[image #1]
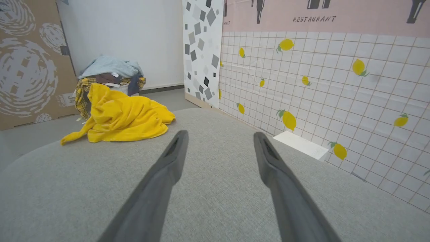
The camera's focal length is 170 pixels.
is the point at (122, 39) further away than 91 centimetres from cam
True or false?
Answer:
True
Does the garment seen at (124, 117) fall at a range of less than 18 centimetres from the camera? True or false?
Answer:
False
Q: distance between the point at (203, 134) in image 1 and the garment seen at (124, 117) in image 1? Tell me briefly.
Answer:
The distance is about 17 centimetres.
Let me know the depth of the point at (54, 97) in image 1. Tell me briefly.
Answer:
Looks like 117 centimetres.
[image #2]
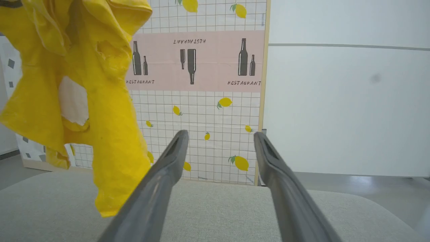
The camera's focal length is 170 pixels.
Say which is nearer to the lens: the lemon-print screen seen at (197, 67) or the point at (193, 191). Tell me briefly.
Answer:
Should be the point at (193, 191).
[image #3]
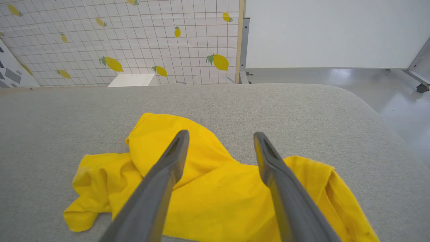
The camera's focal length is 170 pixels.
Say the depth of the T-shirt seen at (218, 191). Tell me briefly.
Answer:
That's 20 centimetres.
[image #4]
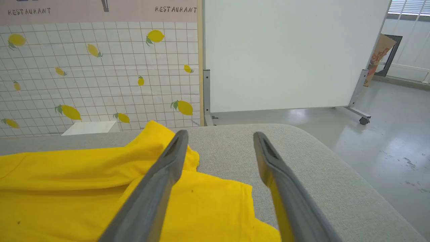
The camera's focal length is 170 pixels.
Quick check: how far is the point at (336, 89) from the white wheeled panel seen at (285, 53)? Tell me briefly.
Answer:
Looks like 52 centimetres.
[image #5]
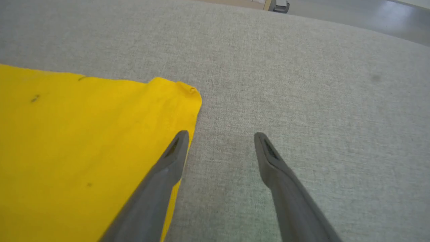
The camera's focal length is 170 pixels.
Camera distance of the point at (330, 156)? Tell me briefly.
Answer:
It's about 12 centimetres away.
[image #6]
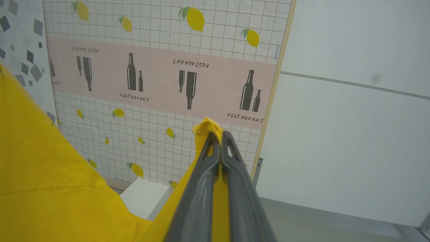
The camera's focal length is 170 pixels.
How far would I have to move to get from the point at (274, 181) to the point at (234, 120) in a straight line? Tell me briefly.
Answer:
Roughly 55 centimetres.
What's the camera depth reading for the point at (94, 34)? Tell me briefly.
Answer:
It's 81 centimetres away.
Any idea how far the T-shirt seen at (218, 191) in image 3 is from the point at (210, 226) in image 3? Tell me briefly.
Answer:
Approximately 4 centimetres.
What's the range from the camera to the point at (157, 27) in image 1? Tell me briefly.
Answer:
Its depth is about 163 centimetres.
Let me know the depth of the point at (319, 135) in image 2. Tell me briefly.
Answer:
104 centimetres or so.
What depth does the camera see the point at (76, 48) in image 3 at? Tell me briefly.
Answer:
84 centimetres or so.
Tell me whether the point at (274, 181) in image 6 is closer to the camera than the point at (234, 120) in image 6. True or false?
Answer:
False
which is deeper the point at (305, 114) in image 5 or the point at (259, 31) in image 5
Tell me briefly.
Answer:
The more distant is the point at (259, 31) in image 5.
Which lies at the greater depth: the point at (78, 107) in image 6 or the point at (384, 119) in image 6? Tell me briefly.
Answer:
Farther: the point at (78, 107) in image 6
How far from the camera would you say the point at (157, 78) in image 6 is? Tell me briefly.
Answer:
It's roughly 82 centimetres from the lens.
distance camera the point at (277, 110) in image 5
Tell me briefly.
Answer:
It's about 14 centimetres away.
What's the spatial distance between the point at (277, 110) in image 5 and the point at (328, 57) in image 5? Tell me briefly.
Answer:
About 9 centimetres, straight-line.
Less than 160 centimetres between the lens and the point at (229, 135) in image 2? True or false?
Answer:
True
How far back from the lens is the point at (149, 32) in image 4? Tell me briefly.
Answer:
71 centimetres.
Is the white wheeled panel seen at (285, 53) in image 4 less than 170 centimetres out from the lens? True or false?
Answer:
True
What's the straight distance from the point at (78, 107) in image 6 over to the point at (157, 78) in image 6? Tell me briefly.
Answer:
Straight line: 56 centimetres.
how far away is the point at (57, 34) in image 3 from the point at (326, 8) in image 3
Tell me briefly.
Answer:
I get 138 centimetres.
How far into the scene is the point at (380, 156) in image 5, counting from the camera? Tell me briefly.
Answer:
Close to 13 centimetres.
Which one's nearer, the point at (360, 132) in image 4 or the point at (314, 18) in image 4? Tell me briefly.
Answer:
The point at (314, 18) in image 4, it seems.
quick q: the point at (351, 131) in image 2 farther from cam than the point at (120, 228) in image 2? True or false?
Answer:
True
